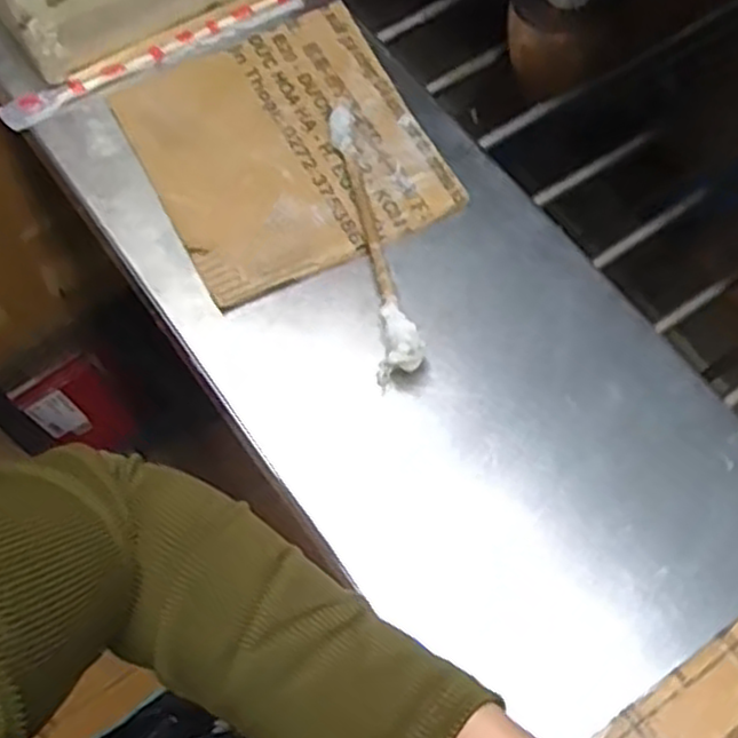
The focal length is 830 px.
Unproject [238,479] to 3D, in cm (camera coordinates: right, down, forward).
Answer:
(-18.7, 16.6, 120.9)

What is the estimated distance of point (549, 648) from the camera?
41.8cm

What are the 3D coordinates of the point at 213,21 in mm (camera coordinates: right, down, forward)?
(-109, -244, 627)

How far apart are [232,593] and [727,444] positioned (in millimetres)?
303

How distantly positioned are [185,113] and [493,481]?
12.97 inches

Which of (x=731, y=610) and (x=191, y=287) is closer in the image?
(x=731, y=610)

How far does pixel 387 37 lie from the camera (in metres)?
0.694

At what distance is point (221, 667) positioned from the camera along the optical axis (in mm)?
302

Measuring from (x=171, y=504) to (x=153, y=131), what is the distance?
1.070ft

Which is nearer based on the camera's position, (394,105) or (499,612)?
(499,612)

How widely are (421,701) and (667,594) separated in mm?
214

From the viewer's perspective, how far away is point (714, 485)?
453 millimetres

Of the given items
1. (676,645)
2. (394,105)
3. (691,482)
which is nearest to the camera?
(676,645)

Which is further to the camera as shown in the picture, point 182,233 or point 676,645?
point 182,233

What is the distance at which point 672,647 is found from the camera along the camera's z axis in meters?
0.411

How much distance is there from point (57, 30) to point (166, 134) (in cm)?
9.6

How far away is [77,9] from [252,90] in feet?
0.397

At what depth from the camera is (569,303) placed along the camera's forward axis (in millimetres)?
515

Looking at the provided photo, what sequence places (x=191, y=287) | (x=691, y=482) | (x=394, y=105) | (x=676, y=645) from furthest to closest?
(x=394, y=105), (x=191, y=287), (x=691, y=482), (x=676, y=645)

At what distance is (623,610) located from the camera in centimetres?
42.3

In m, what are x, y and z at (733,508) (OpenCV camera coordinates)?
(0.202, 0.078, 0.446)

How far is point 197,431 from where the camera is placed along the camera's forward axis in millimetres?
1172

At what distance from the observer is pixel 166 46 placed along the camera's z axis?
2.035 feet
